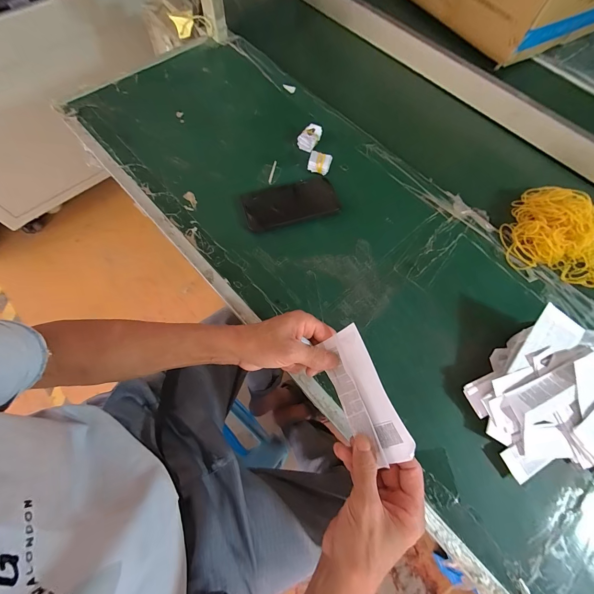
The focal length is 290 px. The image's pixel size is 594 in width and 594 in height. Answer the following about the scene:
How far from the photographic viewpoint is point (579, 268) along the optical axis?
18.35 inches

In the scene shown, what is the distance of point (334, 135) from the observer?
560 mm

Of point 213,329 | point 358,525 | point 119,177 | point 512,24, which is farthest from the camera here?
point 512,24

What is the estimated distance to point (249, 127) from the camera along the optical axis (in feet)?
1.912

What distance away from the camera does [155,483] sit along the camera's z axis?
32.0 centimetres

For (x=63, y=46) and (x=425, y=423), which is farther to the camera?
(x=63, y=46)

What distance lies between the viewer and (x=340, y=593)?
9.51 inches

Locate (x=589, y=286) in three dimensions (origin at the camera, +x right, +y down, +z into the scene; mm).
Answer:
(463, -17, 462)

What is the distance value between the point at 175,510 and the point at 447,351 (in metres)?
0.395

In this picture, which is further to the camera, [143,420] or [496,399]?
[143,420]

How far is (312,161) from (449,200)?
0.250 meters

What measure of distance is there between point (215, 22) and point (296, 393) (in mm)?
1000

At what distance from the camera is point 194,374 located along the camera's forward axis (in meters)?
0.491

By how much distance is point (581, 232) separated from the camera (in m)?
0.449

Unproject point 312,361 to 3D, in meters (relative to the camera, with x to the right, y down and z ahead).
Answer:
(0.018, 0.073, 0.329)

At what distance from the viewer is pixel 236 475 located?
454 mm

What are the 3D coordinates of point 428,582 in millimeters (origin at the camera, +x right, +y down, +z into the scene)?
(402, 869, 888)

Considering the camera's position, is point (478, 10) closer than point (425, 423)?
No

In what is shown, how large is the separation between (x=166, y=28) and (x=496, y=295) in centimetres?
88.6

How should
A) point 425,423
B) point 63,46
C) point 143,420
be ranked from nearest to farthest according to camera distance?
point 425,423
point 143,420
point 63,46

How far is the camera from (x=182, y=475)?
401 mm

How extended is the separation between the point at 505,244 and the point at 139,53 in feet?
3.650

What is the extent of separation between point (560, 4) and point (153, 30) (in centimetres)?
90.7
